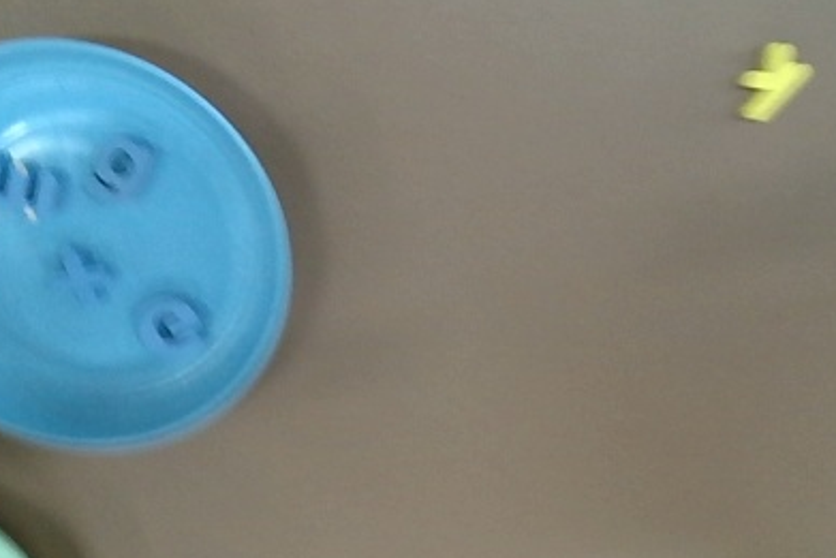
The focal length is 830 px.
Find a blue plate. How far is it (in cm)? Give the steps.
Position in the image: (73, 242)
Opposite edges: (72, 41), (72, 445)
Size in the image = 445 - 41 = 404 px
True size ≈ 19.8 cm
Distance = focal length * true size / size in the image = 830 * 19.8 / 404 = 40.7 cm
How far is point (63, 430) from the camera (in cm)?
42.5
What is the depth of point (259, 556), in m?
0.49
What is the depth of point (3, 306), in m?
0.42
